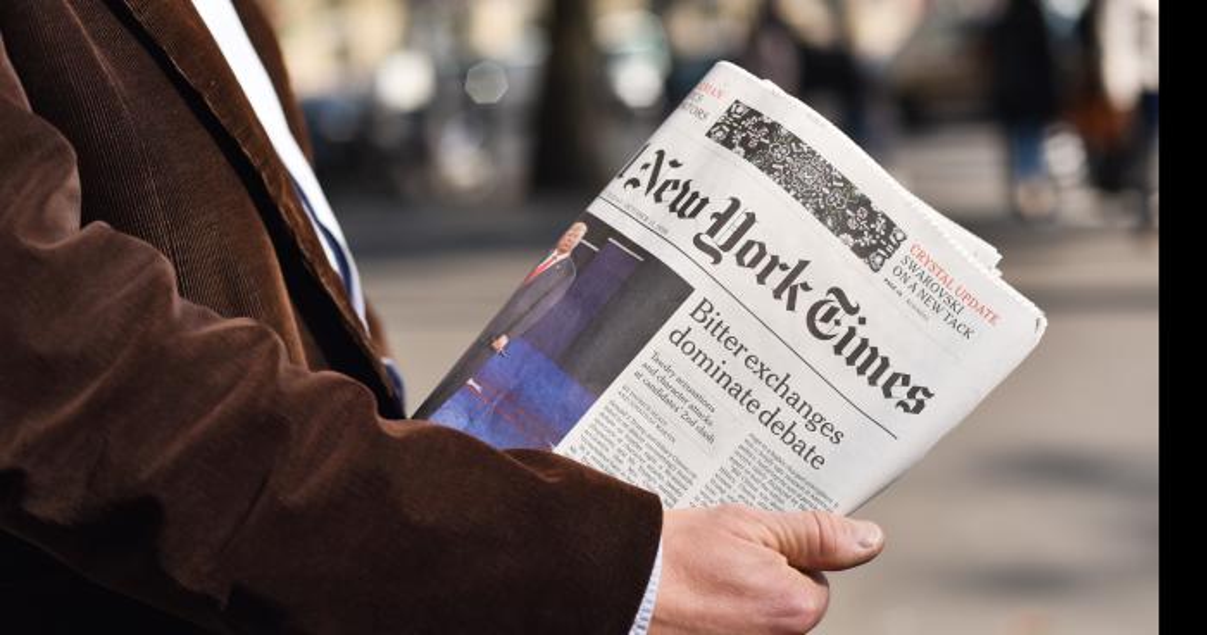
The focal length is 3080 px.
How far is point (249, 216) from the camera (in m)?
1.545
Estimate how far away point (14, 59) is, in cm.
147.4
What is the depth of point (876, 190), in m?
1.550
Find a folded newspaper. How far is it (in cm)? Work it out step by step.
Position in the image: (744, 316)
Edges: (423, 404), (1028, 301)
Size in the image = sqrt((1028 - 423)**2 + (404 - 301)**2) = 614 px
Real size ~ 31.0 cm
Distance from the camera = focal length * real size / size in the image = 3080 * 31.0 / 614 = 155.5 cm
